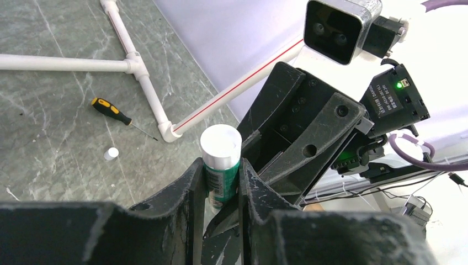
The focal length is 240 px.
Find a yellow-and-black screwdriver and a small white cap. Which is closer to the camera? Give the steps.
Yellow-and-black screwdriver: at (102, 106), depth ≈ 47.5 cm
Small white cap: at (221, 138), depth ≈ 11.7 cm
Comparison: 11.7 < 47.5
Answer: small white cap
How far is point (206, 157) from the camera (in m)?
0.116
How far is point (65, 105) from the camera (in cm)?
44.5
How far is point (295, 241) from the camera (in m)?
0.031
